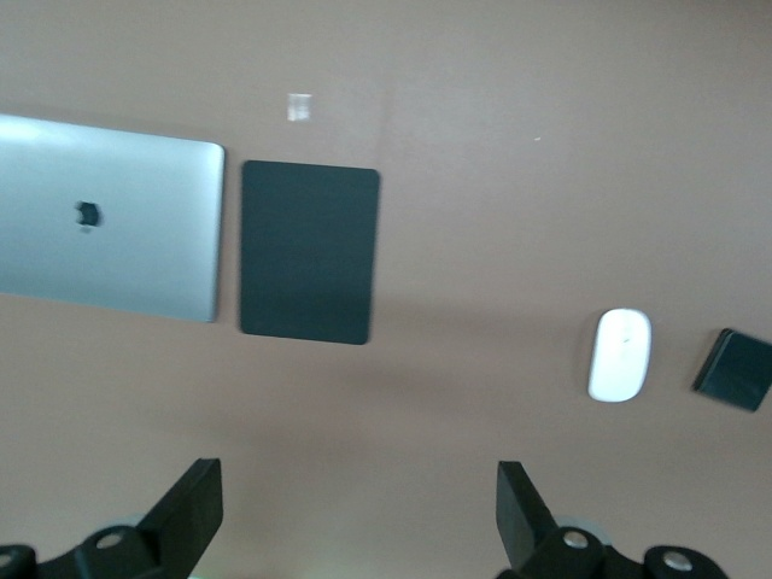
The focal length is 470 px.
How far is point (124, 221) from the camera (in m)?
0.54
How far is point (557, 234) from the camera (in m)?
0.53
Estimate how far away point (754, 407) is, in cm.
55.6
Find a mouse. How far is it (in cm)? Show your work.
Position in the image: (623, 340)
Edges: (613, 402), (629, 309)
Apparent size = √((629 − 613)² + (402 − 309)²) = 94 px
Actual size ≈ 11.4 cm
Depth = focal length × actual size ÷ apparent size = 470 × 11.4 ÷ 94 = 57.0 cm
